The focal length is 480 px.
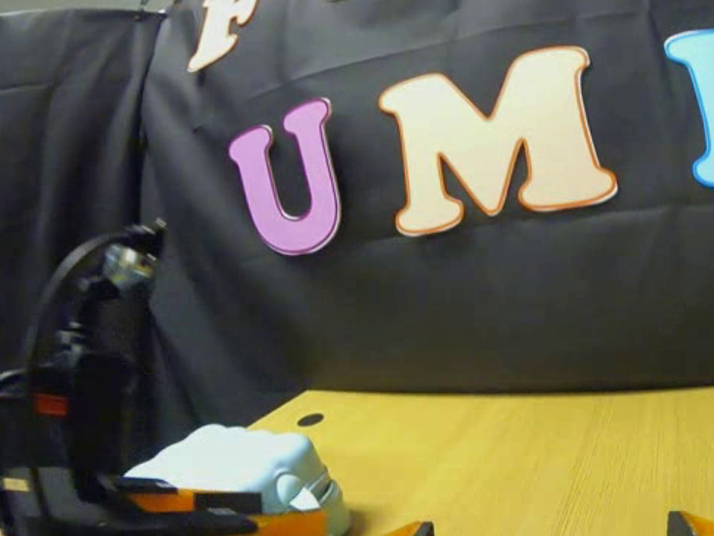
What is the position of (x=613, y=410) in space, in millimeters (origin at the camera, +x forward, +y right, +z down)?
(617, 388, 252)

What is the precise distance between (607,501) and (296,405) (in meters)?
0.723

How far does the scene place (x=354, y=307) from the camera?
0.928 metres

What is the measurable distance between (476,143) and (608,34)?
321 mm

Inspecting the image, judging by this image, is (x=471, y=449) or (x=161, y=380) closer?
(x=471, y=449)

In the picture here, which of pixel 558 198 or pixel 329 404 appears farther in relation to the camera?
pixel 329 404

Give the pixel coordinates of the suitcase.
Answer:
[243, 460]

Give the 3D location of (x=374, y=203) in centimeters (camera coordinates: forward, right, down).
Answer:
(87.3, 2.8, -13.3)

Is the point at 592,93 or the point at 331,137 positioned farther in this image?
the point at 331,137

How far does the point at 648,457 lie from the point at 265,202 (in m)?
0.894

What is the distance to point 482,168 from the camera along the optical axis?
76.0cm

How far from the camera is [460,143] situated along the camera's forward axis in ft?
2.546

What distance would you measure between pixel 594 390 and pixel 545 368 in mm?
98

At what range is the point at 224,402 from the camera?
119.9 centimetres

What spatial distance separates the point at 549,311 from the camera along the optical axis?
2.382 feet

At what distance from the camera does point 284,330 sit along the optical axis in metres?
1.054

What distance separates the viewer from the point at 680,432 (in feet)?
1.624

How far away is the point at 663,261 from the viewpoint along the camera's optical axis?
0.609 metres
